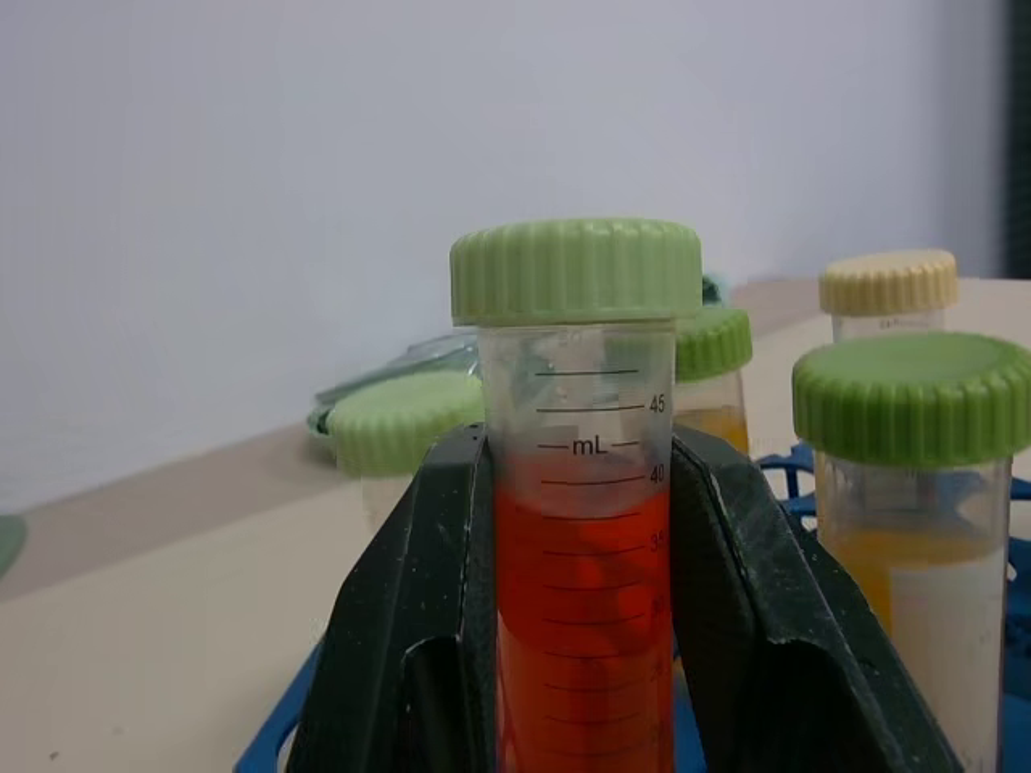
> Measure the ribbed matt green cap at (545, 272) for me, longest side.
It's about 3.3 cm long.
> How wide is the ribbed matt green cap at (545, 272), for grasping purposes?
Around 1.2 cm, I'd say.
